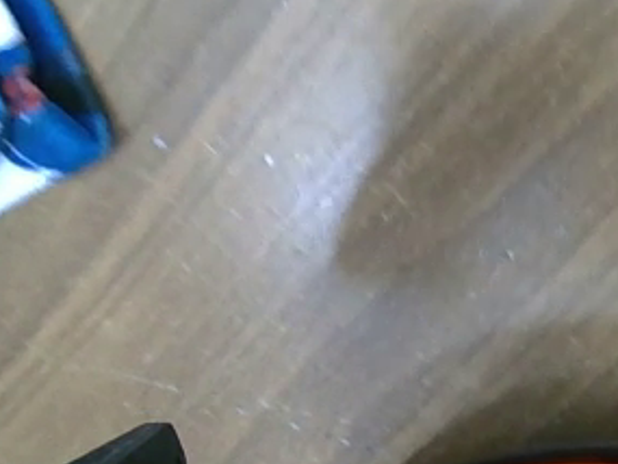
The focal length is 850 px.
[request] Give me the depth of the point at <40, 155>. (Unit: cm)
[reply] 19.0
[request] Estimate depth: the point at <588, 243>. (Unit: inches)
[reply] 6.5
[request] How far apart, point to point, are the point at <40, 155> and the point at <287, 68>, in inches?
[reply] 2.2
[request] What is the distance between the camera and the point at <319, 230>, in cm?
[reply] 18.5
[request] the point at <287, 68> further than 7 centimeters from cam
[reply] yep
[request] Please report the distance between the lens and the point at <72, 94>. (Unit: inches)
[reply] 7.4
